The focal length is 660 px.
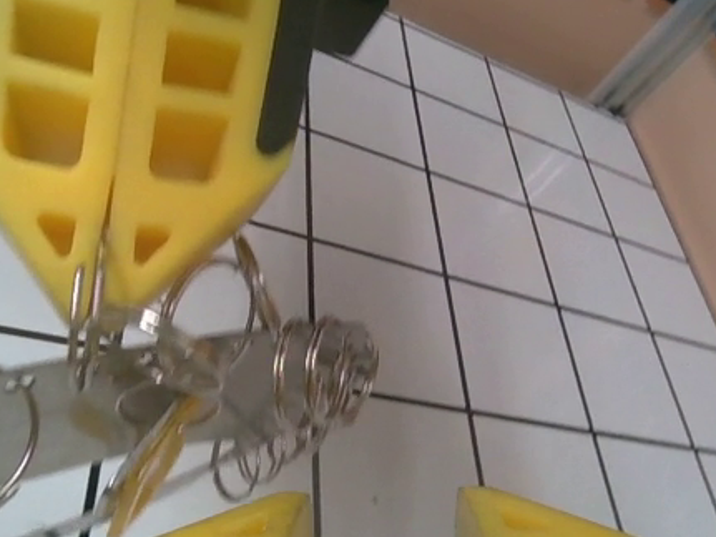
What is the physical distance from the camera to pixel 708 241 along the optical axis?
0.66 meters

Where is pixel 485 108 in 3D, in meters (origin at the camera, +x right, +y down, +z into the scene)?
(0.118, -0.147, 0.607)

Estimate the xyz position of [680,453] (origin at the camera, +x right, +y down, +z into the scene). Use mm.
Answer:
(228, 131, 454)

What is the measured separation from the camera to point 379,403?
0.36 meters

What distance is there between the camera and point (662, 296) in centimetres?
56.4

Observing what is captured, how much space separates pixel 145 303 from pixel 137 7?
4.2 centimetres

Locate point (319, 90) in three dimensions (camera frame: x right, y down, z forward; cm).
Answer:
(-2.9, -13.4, 49.9)

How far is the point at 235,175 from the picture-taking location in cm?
10.0

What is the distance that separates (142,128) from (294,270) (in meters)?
0.29

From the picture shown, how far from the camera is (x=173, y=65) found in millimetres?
99

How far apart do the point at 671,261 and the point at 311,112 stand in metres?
0.37

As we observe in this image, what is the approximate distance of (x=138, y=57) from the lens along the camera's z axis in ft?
0.31

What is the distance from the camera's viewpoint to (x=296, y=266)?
386 mm

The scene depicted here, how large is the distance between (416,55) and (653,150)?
1.091 feet

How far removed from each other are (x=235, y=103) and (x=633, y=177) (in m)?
0.66

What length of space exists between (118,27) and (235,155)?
23 mm

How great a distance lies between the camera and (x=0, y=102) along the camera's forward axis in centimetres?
8.8

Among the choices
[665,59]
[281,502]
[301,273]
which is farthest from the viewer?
[665,59]

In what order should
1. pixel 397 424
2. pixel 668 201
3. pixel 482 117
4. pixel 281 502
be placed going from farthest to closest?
pixel 668 201
pixel 482 117
pixel 397 424
pixel 281 502

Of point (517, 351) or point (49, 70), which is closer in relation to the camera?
point (49, 70)

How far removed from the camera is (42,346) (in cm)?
28.9

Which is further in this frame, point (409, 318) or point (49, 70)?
point (409, 318)

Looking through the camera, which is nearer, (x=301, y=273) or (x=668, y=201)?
(x=301, y=273)
